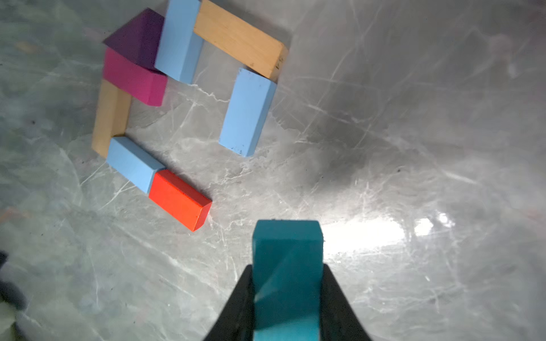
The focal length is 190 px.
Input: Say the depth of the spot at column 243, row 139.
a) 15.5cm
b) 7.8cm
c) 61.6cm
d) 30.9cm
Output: a
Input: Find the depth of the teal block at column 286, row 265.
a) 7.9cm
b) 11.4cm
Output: a
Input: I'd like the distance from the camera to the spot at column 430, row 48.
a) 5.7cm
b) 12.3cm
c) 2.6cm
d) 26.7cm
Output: b
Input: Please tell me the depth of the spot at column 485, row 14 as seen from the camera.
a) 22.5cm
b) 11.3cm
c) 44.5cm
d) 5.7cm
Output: b
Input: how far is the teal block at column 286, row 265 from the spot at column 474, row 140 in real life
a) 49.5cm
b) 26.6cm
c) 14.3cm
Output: c
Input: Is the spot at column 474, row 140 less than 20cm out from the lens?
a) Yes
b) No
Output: a
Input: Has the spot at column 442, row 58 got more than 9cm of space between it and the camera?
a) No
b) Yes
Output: b
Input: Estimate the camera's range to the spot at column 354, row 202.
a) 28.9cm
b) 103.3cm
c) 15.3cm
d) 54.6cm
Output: c
